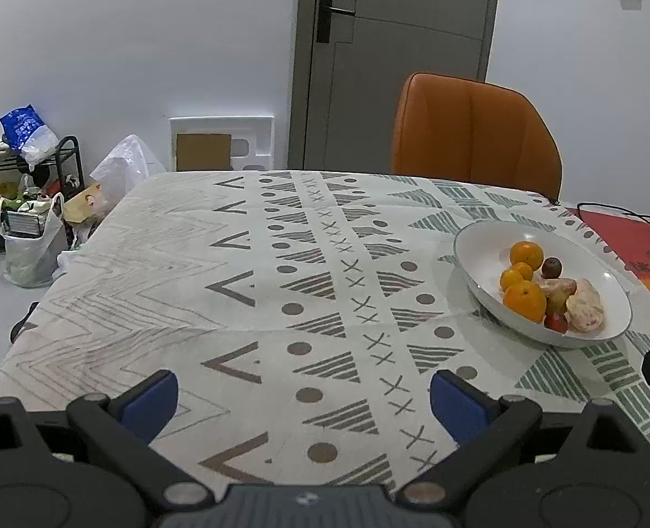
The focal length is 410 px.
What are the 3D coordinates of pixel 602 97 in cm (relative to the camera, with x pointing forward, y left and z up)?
(100.2, -89.2, 53.7)

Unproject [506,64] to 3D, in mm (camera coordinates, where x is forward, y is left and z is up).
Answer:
(1512, -805, 880)

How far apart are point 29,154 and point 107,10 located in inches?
27.78

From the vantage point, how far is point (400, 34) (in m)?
1.559

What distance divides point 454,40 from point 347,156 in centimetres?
75.5

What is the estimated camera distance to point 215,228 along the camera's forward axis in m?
0.445

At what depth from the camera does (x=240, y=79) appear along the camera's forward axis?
1.593m

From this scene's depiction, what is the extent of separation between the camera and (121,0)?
130.7 centimetres

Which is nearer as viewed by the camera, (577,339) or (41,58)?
(577,339)

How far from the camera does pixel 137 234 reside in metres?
0.422

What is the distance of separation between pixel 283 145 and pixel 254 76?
342 millimetres

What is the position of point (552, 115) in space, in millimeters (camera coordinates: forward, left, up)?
(1277, -848, 555)

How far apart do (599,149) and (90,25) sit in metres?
2.027

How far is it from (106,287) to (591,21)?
59.34 inches

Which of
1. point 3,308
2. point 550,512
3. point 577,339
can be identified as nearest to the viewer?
point 550,512

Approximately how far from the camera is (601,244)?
19.28 inches

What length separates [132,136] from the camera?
1.526m

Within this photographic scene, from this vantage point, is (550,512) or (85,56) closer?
(550,512)

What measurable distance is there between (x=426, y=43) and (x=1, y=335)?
2.130 meters

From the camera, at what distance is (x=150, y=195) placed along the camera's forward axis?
514 millimetres

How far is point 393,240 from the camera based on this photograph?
0.449 m

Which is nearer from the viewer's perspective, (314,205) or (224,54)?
(314,205)

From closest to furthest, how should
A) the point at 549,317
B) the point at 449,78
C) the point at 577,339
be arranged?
the point at 577,339 < the point at 549,317 < the point at 449,78
